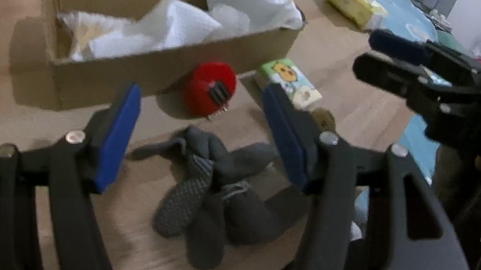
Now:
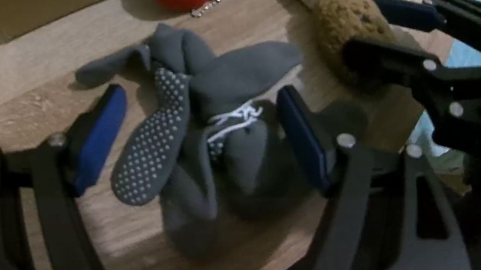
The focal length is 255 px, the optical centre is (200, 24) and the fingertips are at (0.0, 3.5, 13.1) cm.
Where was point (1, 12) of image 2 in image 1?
[70, 94]
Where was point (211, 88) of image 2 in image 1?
[225, 169]
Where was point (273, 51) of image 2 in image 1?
[261, 149]
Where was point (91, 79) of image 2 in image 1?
[140, 155]
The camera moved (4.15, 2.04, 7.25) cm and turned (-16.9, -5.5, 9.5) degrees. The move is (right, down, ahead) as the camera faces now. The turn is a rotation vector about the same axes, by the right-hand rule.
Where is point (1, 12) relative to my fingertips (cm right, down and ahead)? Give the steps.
In image 1: (70, 94)
Lens distortion: too large to triangulate
Depth ≈ 11.7 cm
Right of the camera ≈ -11.8 cm
Down from the camera ≈ -0.7 cm
Offset = (right, down, depth) - fingertips = (-11.8, -0.7, 11.7) - (0.0, 3.5, 13.1) = (-11.8, -4.2, -1.4) cm
If I closed now, would that point be between the fingertips? no
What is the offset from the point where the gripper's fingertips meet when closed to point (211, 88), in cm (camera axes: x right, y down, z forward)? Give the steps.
In image 1: (225, 169)
Lens distortion: too large to triangulate
Depth ≈ 10.2 cm
Right of the camera = (x - centre x) · depth / focal length = (211 - 200) · 10.2 / 255 = 0.4 cm
Down from the camera = (y - centre y) · depth / focal length = (88 - 24) · 10.2 / 255 = 2.6 cm
Offset = (right, down, depth) - fingertips = (0.4, 2.6, 10.2) - (0.0, 3.5, 13.1) = (0.4, -0.9, -2.9) cm
If I closed now, would that point be between the fingertips? maybe
